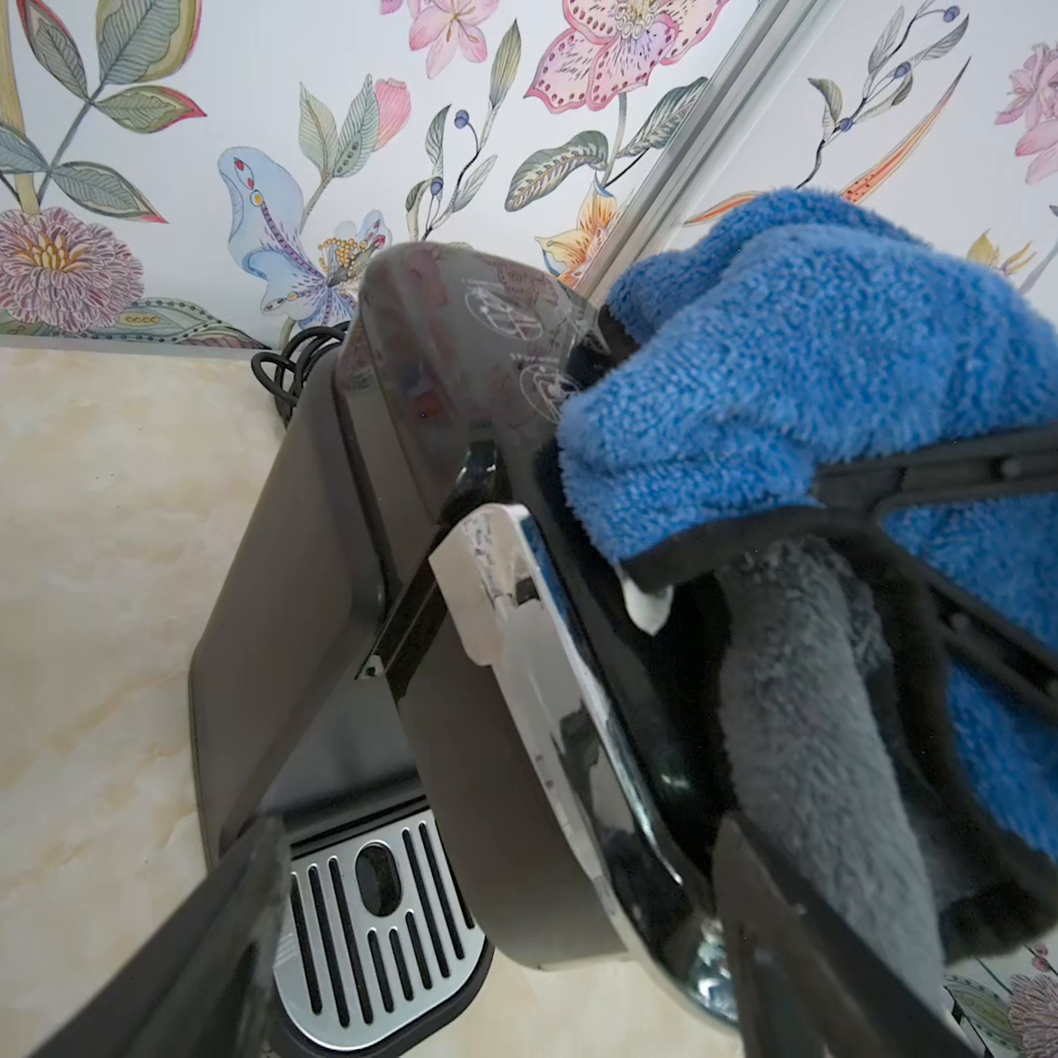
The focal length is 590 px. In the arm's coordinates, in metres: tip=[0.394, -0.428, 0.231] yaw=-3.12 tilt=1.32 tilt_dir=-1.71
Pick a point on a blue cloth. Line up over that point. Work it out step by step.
Blue cloth: at (834, 343)
Going straight down, the gripper lands at: (211, 1042)
Error right in the image ≈ 0.018 m
Error up in the image ≈ 0.055 m
Image right, in the arm's axes = (cos(yaw), sin(yaw)) = (cos(-3.12), sin(-3.12)) = (-1.000, -0.022)
Image up, in the arm's axes = (-sin(yaw), cos(yaw)) = (0.022, -1.000)
Move = error right * image right + error up * image up = 0.018 * (-1.000, -0.022) + 0.055 * (0.022, -1.000) = (-0.017, -0.055) m
Goal = tip + move = (0.394, -0.428) + (-0.017, -0.055) = (0.377, -0.483) m
Distance to move = sqrt((-0.017)^2 + (-0.055)^2) = 0.058 m
Already lined up (within 0.02 m)? 0.058 >= 0.02, so no
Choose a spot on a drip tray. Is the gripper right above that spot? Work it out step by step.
Drip tray: at (382, 960)
Going straight down, the gripper lands at: (211, 1042)
Error right in the image ≈ 0.057 m
Error up in the image ≈ 0.027 m
Image right, in the arm's axes = (cos(yaw), sin(yaw)) = (cos(-3.12), sin(-3.12)) = (-1.000, -0.022)
Image up, in the arm's axes = (-sin(yaw), cos(yaw)) = (0.022, -1.000)
Move = error right * image right + error up * image up = 0.057 * (-1.000, -0.022) + 0.027 * (0.022, -1.000) = (-0.056, -0.028) m
Goal = tip + move = (0.394, -0.428) + (-0.056, -0.028) = (0.338, -0.456) m
Distance to move = sqrt((-0.056)^2 + (-0.028)^2) = 0.063 m
Lined up (within 0.02 m)? 0.063 >= 0.02, so no
